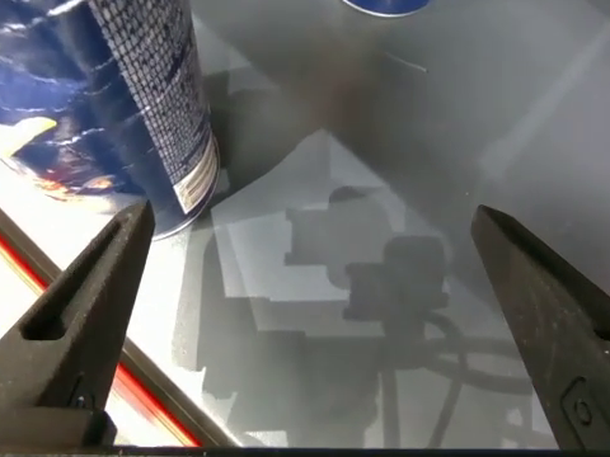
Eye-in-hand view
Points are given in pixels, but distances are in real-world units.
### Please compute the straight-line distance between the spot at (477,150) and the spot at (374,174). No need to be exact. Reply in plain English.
The estimated distance from the spot at (374,174) to the spot at (477,150) is 61 mm.

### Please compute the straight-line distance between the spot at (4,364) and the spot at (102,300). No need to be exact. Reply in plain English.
The estimated distance from the spot at (102,300) to the spot at (4,364) is 21 mm.

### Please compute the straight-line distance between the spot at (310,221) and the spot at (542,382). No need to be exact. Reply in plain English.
The estimated distance from the spot at (542,382) to the spot at (310,221) is 120 mm.

